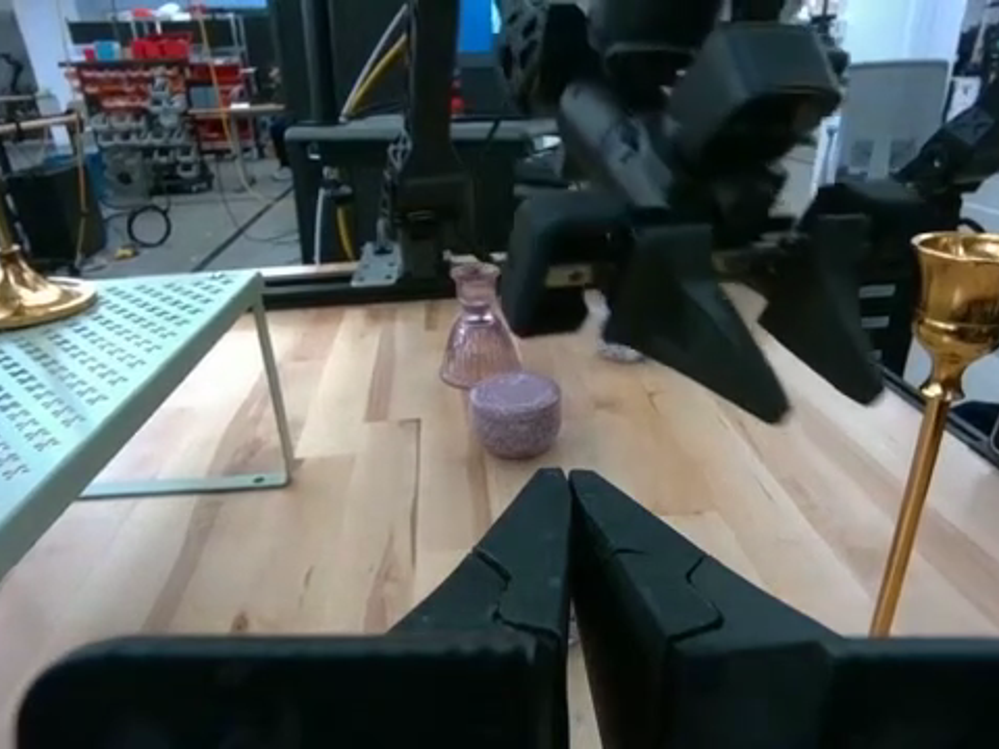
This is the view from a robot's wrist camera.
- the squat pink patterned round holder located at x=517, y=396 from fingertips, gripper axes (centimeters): left: 0.5; down: 10.5; forward: 31.6
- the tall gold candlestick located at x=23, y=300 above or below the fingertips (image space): above
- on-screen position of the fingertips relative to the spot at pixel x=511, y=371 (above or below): below
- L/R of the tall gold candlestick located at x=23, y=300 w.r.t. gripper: left
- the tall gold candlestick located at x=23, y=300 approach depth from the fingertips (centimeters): 21.6
